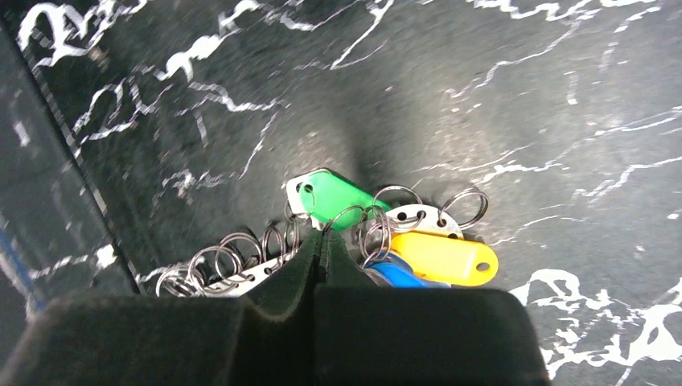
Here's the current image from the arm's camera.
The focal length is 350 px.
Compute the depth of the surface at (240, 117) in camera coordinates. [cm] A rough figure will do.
Maybe 16 cm.
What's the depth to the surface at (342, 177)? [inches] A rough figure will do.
6 in or so.
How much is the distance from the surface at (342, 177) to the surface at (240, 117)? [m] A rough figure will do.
Estimated: 0.06 m.
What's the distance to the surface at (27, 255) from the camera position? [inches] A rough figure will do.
It's 8 in away.
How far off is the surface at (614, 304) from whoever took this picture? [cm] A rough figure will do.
Somewhere near 16 cm.
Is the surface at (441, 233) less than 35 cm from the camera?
yep
